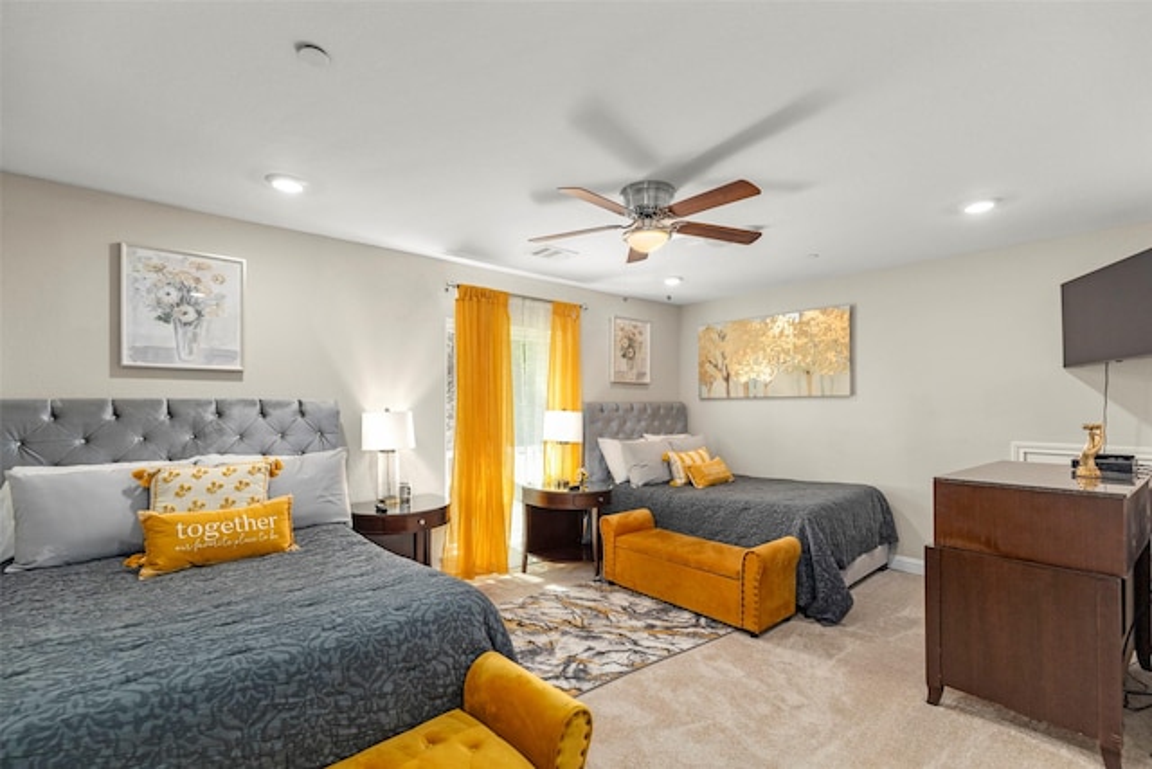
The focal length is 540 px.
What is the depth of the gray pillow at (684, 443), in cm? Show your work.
Opposite edges: (669, 444), (705, 440)
Actual span: about 34.2 cm
Apparent span = sqrt((705 - 669)^2 + (444 - 440)^2) = 36 px
Distance = focal length * actual span / apparent span = 540 * 34.2 / 36 = 513.0 cm
